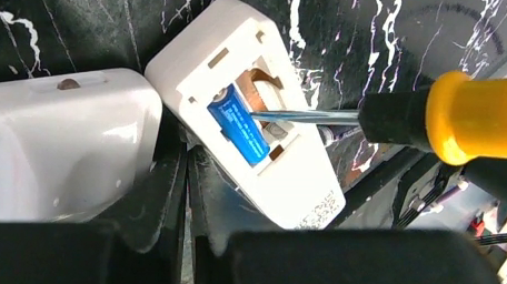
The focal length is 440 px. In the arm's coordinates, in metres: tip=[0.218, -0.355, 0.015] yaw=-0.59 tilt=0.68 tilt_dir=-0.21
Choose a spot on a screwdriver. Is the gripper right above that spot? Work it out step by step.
Screwdriver: at (463, 118)
Spot straight below the gripper: (181, 145)
Gap right in the image ≈ 0.013 m
Gap up in the image ≈ 0.054 m
Image right, in the arm's axes = (cos(yaw), sin(yaw)) = (cos(-0.59), sin(-0.59)) = (0.831, -0.556)
Image up, in the arm's axes = (-sin(yaw), cos(yaw)) = (0.556, 0.831)
Move = gap right · image right + gap up · image up = 0.013 · (0.831, -0.556) + 0.054 · (0.556, 0.831) = (0.041, 0.038) m
Target = tip + move = (0.218, -0.355) + (0.041, 0.038) = (0.259, -0.317) m
Distance to move = √(0.041² + 0.038²) = 0.056 m
Lined up (within 0.02 m)? 0.056 ≥ 0.02, so no
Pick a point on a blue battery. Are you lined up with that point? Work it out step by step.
Blue battery: at (228, 109)
Spot straight below the gripper: (181, 145)
Gap right in the image ≈ 0.005 m
Gap up in the image ≈ 0.024 m
Image right, in the arm's axes = (cos(yaw), sin(yaw)) = (cos(-0.59), sin(-0.59)) = (0.831, -0.556)
Image up, in the arm's axes = (-sin(yaw), cos(yaw)) = (0.556, 0.831)
Move = gap right · image right + gap up · image up = 0.005 · (0.831, -0.556) + 0.024 · (0.556, 0.831) = (0.017, 0.017) m
Target = tip + move = (0.218, -0.355) + (0.017, 0.017) = (0.235, -0.338) m
Distance to move = √(0.017² + 0.017²) = 0.024 m
Lined up (within 0.02 m)? 0.024 ≥ 0.02, so no
